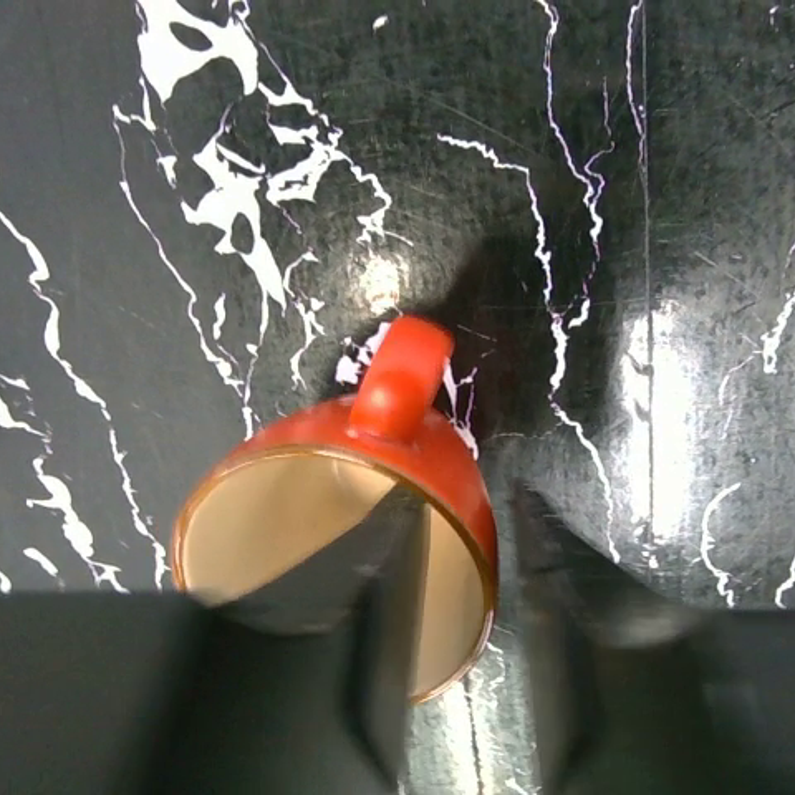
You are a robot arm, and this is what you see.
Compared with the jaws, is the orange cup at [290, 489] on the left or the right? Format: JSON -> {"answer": "left"}
